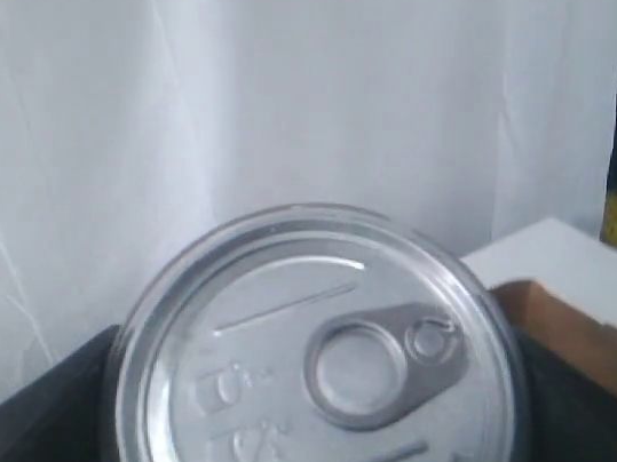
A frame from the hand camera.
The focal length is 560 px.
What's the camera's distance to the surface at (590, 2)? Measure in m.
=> 0.630 m
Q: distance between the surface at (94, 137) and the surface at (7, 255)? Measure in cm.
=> 11.9 cm
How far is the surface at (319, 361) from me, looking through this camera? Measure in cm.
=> 8.9 cm
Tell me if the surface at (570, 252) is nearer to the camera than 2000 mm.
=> Yes
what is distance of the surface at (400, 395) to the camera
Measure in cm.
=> 8.5 cm
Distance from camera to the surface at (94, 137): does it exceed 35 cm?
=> Yes
